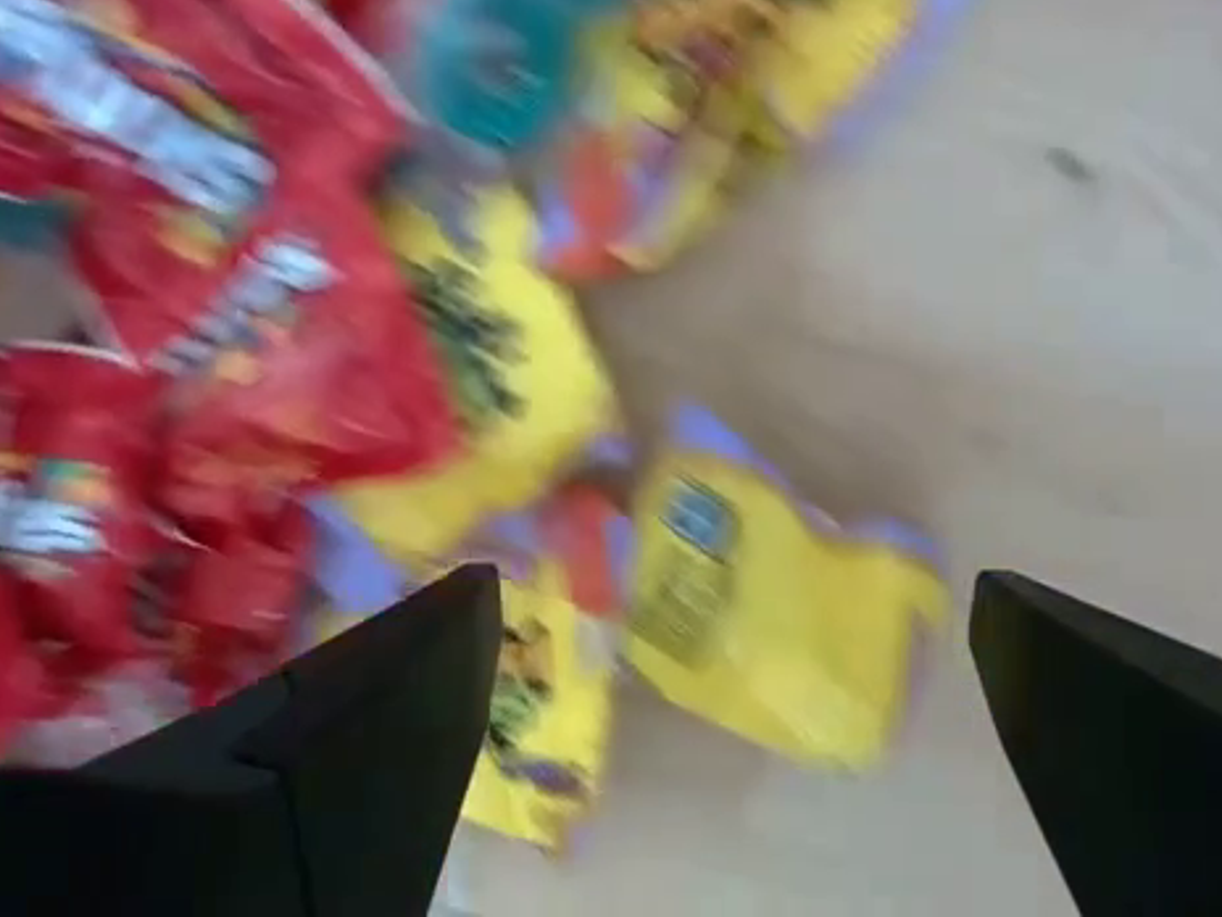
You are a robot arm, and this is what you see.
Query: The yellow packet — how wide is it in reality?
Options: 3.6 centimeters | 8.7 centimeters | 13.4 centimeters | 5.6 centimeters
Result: 5.6 centimeters
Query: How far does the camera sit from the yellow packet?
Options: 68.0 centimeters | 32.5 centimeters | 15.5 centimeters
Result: 15.5 centimeters
